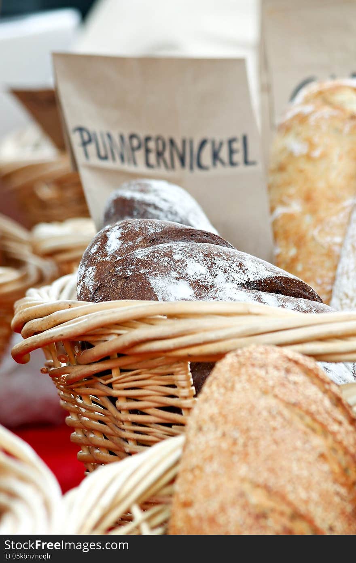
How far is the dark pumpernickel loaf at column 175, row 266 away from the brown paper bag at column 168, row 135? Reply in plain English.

The Euclidean distance from the dark pumpernickel loaf at column 175, row 266 to the brown paper bag at column 168, row 135 measures 28 centimetres.

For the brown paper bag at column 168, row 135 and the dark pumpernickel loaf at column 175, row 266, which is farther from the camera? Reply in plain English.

Given the brown paper bag at column 168, row 135 and the dark pumpernickel loaf at column 175, row 266, the farther one from the lens is the brown paper bag.

